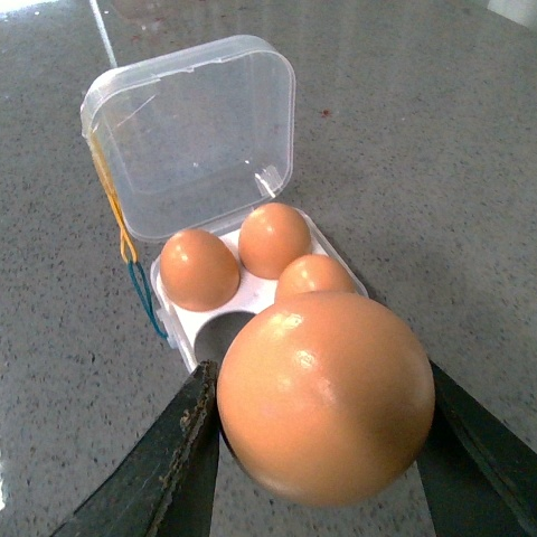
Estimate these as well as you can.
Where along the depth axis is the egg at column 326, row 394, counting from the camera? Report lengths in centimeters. 7.3 cm.
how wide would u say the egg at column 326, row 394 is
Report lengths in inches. 1.5 in.
